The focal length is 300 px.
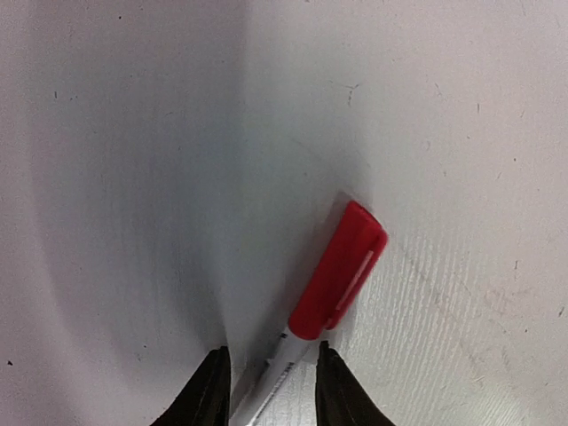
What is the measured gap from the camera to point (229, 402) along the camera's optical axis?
0.095 m

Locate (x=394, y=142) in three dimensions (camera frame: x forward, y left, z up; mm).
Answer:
(85, -36, 20)

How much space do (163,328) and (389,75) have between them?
11.1cm

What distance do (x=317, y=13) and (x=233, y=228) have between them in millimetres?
69

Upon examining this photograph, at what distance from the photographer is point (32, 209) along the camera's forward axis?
8.5cm

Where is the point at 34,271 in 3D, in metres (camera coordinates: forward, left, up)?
(0.090, 0.094, -0.025)

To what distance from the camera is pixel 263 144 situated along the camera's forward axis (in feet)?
0.276

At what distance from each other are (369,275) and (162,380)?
88mm

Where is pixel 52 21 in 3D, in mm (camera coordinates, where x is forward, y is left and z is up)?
(72, 78, 65)

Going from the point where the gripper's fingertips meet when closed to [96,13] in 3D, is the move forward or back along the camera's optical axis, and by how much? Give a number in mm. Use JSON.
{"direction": "back", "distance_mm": 21}

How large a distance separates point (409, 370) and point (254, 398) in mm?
64

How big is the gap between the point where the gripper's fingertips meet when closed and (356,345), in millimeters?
29

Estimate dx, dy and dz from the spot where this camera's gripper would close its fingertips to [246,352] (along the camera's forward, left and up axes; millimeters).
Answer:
(4, 11, 1)

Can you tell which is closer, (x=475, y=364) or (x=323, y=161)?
(x=323, y=161)

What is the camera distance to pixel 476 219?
9.1cm

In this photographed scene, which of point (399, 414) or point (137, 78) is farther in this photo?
point (399, 414)

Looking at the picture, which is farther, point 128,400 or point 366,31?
point 128,400

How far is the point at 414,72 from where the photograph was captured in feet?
0.265

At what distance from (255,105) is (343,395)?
0.081 m

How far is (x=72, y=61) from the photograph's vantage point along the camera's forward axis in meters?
0.076

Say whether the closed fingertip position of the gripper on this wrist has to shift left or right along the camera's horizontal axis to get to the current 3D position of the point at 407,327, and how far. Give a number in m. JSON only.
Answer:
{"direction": "right", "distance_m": 0.048}

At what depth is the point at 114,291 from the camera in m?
0.092

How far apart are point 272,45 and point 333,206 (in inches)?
1.98

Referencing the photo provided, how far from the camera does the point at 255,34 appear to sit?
0.077m

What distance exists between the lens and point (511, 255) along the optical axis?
0.095 m
